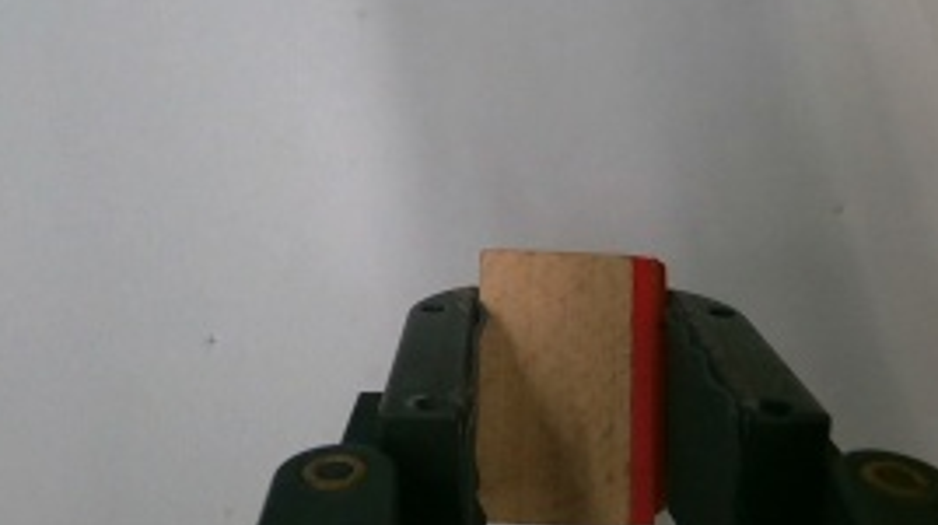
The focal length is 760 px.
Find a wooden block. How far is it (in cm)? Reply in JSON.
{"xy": [572, 302], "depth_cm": 8.2}
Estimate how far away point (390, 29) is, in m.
0.158
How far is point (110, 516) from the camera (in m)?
0.146
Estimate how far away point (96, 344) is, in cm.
15.0
